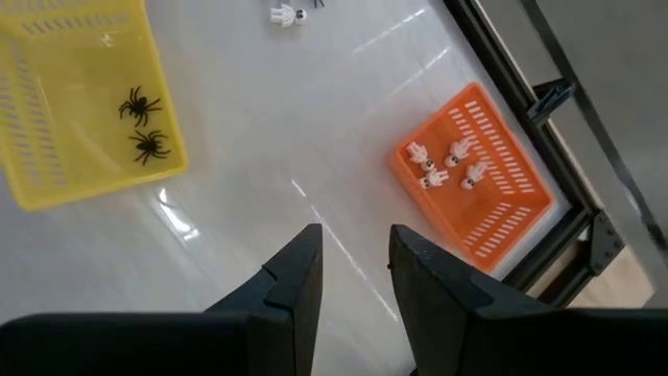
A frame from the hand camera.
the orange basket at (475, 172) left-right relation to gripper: right
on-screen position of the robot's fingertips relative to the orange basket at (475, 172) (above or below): below
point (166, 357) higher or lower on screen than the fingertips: lower
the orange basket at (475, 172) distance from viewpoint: 36.9 cm
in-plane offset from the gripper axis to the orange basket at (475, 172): 14.6 cm right / 5.9 cm down
